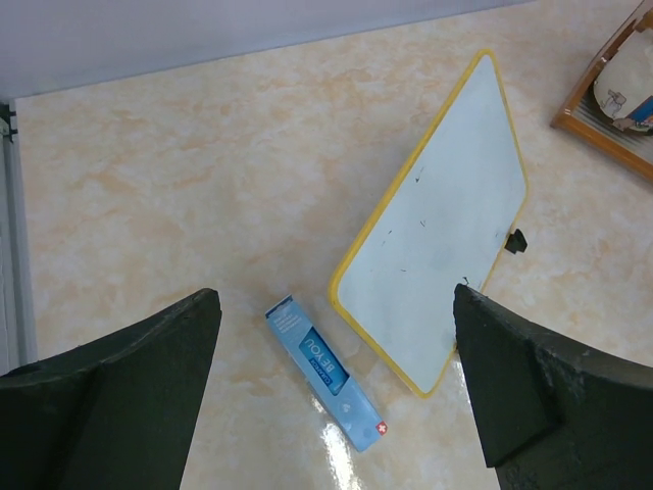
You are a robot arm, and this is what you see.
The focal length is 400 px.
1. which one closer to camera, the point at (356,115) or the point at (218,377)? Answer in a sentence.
The point at (218,377) is nearer.
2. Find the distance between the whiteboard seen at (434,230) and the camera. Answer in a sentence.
The depth is 364 mm.
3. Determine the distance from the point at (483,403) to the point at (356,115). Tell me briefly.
Straight line: 495 mm.
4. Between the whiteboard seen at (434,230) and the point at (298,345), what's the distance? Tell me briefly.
Just about 179 mm.
